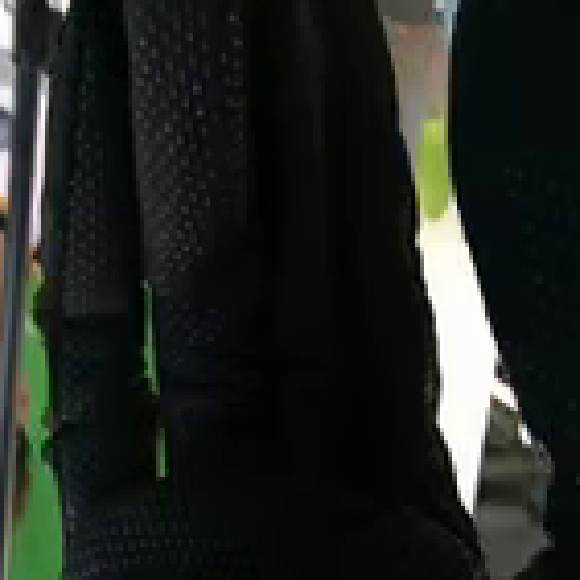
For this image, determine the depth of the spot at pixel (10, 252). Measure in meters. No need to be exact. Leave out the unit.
0.37
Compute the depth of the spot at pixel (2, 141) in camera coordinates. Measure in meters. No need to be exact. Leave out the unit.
0.69
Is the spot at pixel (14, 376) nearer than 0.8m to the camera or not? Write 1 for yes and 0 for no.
1
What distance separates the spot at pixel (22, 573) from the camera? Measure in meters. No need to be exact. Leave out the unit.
1.26
